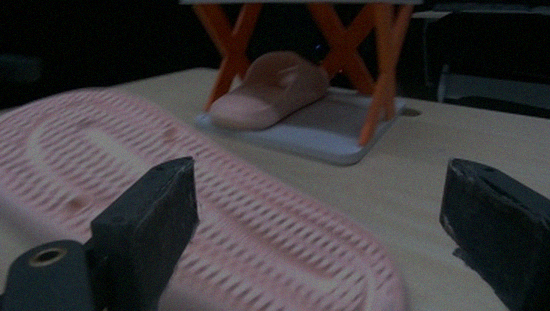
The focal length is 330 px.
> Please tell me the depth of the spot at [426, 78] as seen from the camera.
81.5 in.
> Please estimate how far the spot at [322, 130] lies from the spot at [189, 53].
56.2 in.
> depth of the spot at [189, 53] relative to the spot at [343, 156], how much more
51.6 in.
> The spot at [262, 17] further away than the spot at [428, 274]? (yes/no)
Yes.
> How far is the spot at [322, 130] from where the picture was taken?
16.0 in.
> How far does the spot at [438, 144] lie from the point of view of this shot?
15.7 in.
